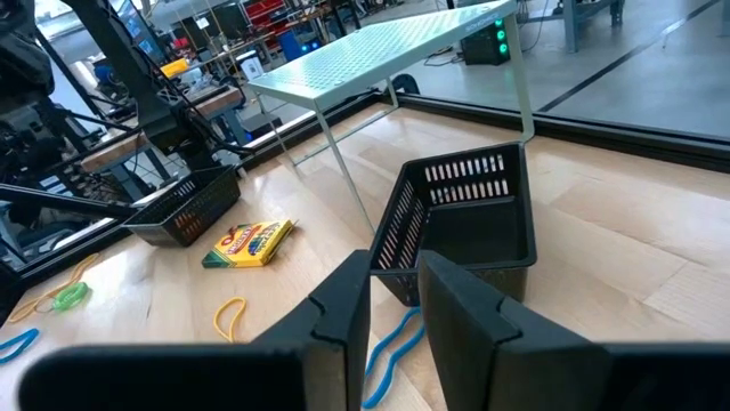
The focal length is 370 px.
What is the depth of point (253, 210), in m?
0.548
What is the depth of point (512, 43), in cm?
38.3
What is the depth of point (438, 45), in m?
0.338
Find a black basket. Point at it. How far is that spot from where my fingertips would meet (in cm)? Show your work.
Where the fingertips would meet: at (399, 267), depth ≈ 10.9 cm
Black basket: at (180, 215), depth ≈ 51.6 cm
Forward = object depth - fingertip depth = 51.6 - 10.9 = 40.7 cm
Right of the fingertips ≈ -26.6 cm
Down from the fingertips ≈ -0.3 cm
Total distance = sqrt(forward^2 + right^2 + down^2) = sqrt(40.7^2 + (-26.6)^2 + (-0.3)^2) = 48.6 cm
